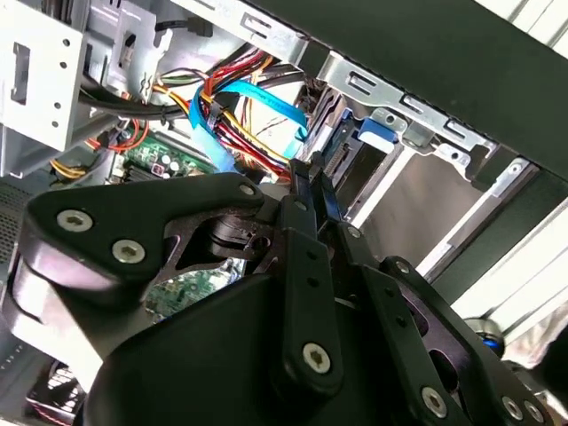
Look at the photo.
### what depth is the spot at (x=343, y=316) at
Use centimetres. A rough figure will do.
Maybe 9 cm.

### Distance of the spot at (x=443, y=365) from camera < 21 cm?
yep

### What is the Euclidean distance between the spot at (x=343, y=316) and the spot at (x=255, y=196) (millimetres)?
Approximately 46 mm.

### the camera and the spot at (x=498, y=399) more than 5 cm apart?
yep

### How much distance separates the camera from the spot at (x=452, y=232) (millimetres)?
174 mm, roughly.

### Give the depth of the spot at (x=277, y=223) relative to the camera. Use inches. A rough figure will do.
I'd estimate 4 in.

